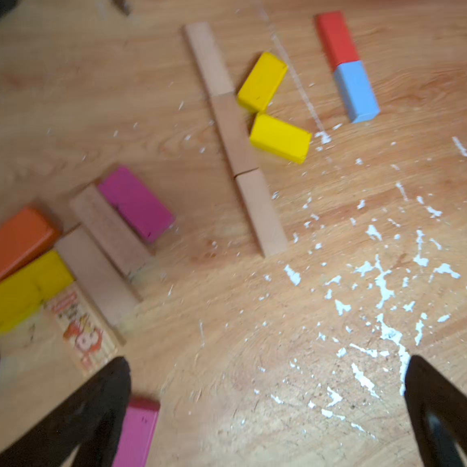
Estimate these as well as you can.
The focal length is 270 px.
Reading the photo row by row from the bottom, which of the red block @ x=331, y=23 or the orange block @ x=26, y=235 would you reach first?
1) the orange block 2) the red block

1

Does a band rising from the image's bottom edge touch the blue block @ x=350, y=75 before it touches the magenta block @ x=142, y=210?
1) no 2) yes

1

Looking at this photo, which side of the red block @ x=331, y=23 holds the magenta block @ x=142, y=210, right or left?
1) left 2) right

1

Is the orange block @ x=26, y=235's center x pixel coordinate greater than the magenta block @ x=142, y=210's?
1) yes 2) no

2

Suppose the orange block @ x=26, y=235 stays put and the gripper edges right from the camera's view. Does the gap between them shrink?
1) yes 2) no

2

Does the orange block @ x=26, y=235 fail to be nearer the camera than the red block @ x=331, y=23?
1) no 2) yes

1

